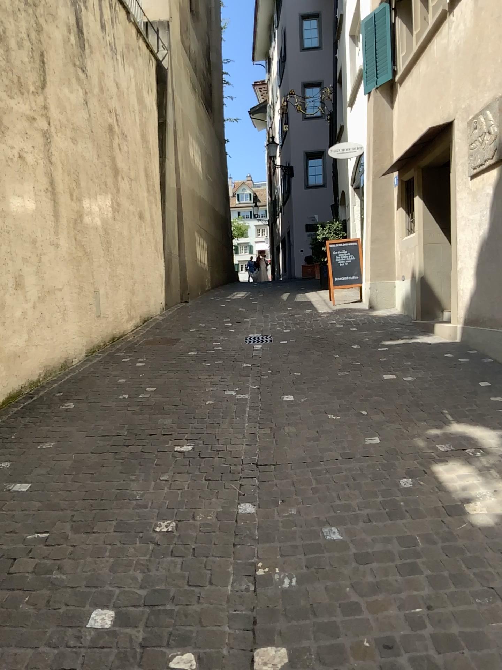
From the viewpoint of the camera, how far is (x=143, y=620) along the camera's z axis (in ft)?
6.94

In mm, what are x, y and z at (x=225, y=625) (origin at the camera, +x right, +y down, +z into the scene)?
(-102, 1098, 2086)

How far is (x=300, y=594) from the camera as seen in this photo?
7.36ft

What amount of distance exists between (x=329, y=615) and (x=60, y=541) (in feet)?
4.34

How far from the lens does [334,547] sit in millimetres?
2539

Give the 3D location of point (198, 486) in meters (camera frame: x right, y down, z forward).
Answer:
(-0.30, 0.88, 3.17)

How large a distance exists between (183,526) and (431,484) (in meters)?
1.36

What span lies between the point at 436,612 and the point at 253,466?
1.54 m

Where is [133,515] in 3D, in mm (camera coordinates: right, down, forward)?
(-612, 940, 2861)

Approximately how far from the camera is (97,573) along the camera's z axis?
2.40 m

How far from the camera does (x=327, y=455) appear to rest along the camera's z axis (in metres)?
3.53

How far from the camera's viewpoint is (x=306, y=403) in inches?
179

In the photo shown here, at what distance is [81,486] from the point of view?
3184 mm

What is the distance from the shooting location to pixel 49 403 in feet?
15.6

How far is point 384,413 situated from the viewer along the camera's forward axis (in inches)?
165

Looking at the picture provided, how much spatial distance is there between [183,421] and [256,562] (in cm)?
186

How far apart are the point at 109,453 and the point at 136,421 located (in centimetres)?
58
